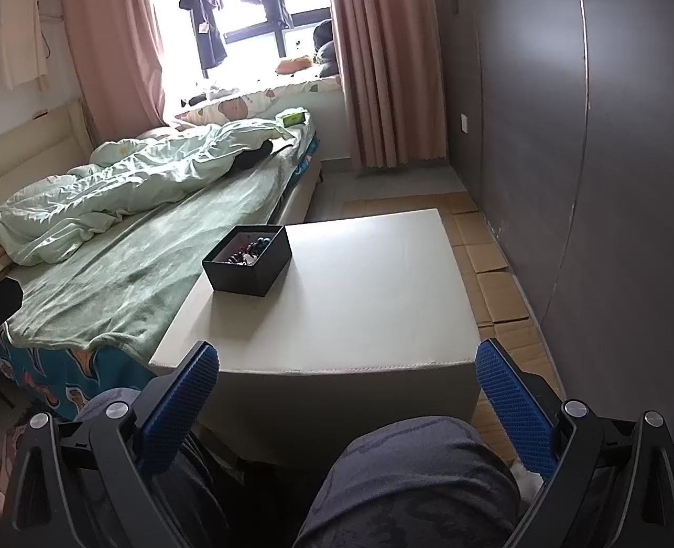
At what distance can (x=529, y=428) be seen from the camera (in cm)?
6.9

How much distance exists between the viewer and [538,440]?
2.50 inches

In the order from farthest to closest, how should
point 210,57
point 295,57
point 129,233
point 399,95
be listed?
point 295,57 > point 210,57 > point 399,95 > point 129,233

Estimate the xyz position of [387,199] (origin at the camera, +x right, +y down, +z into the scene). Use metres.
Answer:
(0.267, -0.393, 1.663)

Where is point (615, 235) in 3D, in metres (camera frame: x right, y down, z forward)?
(0.534, -0.062, 0.443)

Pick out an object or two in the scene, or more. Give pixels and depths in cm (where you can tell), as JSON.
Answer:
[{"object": "white low table", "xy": [361, 294], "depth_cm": 45.4}, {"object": "dark panelled wall", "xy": [607, 152], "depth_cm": 42.0}, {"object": "small black open box", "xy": [247, 259]}]

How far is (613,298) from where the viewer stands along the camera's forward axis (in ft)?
1.520

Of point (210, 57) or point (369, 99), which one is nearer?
point (369, 99)

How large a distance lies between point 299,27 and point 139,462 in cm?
308.1

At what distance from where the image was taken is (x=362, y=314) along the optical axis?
1.378 ft

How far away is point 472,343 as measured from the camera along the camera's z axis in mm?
336

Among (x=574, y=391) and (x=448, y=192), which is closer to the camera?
(x=574, y=391)

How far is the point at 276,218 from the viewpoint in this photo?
1089mm

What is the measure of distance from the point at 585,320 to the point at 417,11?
1.747 m

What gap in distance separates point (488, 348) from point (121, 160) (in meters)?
1.862

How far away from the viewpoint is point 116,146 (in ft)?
4.552

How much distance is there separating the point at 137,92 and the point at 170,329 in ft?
7.000

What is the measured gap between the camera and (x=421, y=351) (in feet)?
1.141
